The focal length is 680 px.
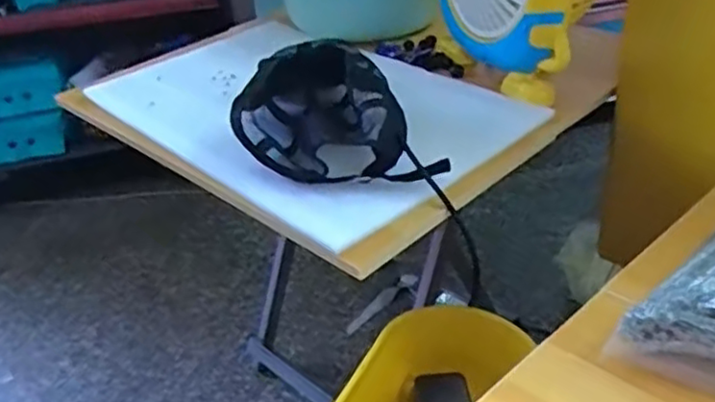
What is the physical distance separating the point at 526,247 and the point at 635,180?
645 millimetres

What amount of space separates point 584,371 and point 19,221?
4.767 feet

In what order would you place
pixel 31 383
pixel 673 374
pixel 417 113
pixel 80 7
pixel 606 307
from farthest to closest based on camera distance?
pixel 80 7
pixel 31 383
pixel 417 113
pixel 606 307
pixel 673 374

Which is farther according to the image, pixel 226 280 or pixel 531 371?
pixel 226 280

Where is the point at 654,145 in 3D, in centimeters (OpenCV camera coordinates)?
(34.4, -6.4, 78.6)

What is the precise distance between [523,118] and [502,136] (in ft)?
0.150

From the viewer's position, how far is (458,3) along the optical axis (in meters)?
0.823

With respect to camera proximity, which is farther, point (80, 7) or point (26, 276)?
point (80, 7)

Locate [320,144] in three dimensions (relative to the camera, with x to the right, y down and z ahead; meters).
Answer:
(-0.035, -0.053, 0.635)

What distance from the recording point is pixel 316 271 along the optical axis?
1363 mm

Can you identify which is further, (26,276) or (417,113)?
(26,276)

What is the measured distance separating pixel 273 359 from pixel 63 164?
2.595ft

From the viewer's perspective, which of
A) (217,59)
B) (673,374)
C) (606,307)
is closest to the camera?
(673,374)

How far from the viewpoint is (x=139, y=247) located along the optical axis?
1.433 m

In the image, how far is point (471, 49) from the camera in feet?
2.728

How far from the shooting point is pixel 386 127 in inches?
25.05

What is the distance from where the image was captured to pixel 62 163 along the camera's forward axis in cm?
162.5

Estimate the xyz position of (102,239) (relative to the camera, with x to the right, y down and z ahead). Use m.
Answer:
(-0.551, 0.084, 1.466)

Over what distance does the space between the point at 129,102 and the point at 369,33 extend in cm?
40.8

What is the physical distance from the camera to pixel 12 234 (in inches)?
60.03

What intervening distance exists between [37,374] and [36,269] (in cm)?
26.0

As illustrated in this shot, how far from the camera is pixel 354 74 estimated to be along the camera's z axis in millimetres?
713

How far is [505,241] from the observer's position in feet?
4.666
